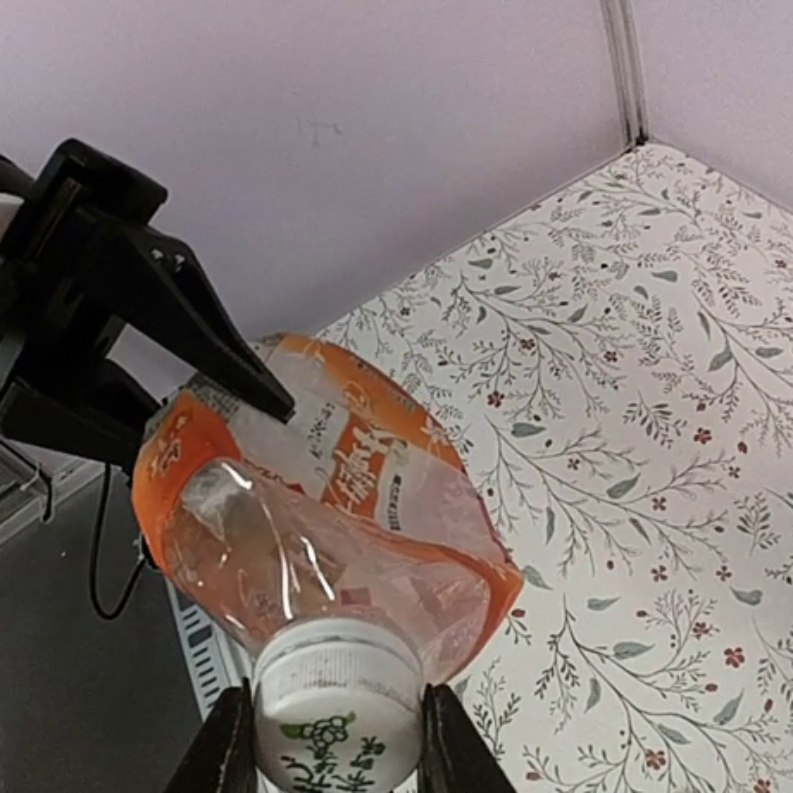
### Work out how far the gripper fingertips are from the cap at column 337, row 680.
about 0.8 inches

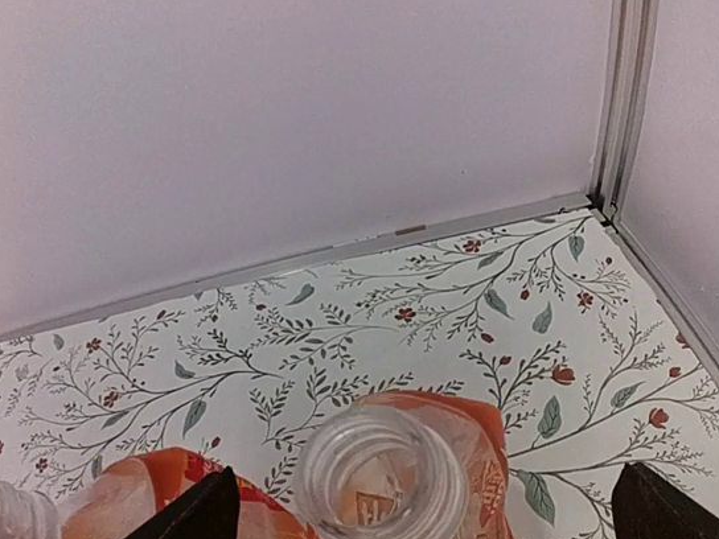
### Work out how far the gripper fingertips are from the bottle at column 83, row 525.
about 4.8 inches

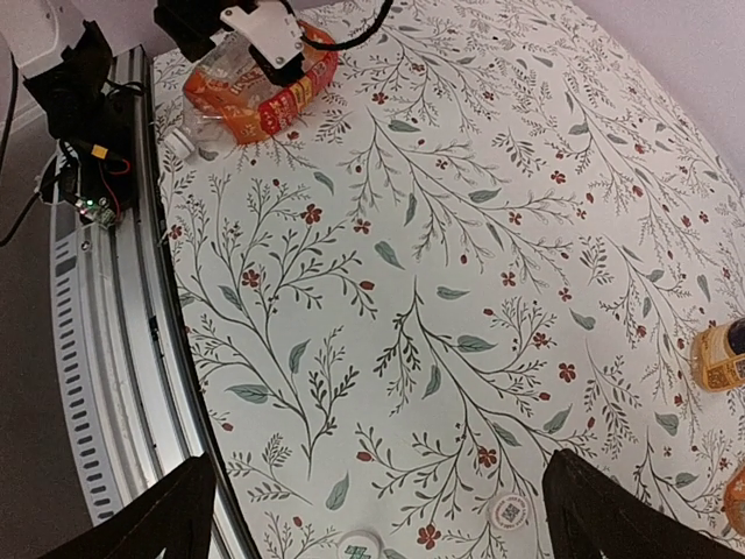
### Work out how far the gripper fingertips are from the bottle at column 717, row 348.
about 13.4 inches

